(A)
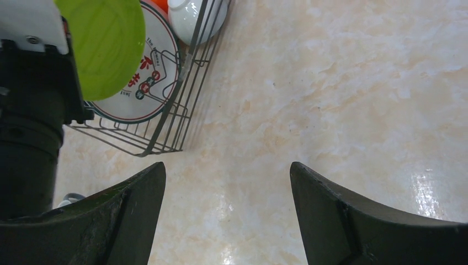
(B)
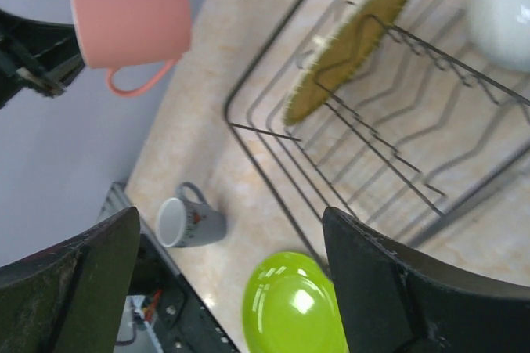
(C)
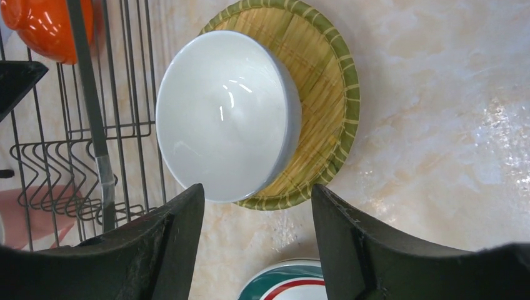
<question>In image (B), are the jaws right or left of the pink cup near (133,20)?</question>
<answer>Right.</answer>
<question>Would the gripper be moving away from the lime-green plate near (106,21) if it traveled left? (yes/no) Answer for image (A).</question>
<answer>No.</answer>
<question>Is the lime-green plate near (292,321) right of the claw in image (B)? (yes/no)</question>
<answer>Yes.</answer>
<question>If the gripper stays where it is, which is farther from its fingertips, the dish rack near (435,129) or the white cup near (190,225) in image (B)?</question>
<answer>The white cup.</answer>
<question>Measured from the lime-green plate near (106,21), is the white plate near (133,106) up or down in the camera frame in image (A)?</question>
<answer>Down.</answer>
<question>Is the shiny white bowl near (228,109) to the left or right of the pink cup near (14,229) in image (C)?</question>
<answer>Right.</answer>
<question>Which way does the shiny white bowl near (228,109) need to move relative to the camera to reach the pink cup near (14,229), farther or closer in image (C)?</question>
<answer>Farther.</answer>
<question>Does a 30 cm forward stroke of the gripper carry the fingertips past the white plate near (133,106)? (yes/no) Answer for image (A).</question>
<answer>Yes.</answer>
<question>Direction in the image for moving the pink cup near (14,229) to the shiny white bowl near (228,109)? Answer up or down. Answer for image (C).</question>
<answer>Up.</answer>
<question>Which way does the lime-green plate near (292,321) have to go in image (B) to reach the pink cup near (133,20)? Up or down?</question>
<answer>Up.</answer>
